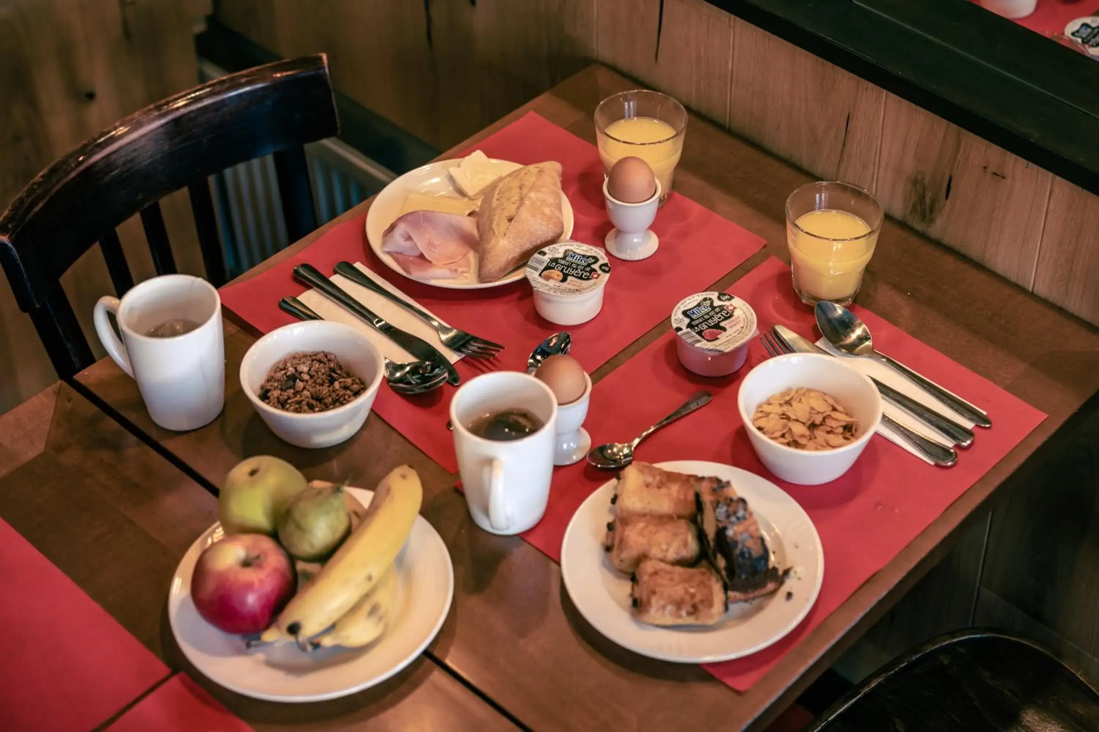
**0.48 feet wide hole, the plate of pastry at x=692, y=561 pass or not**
no

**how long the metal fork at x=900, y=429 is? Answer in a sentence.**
It comes to about 0.6 feet.

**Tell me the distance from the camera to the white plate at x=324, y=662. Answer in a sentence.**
Its depth is about 4.0 feet.

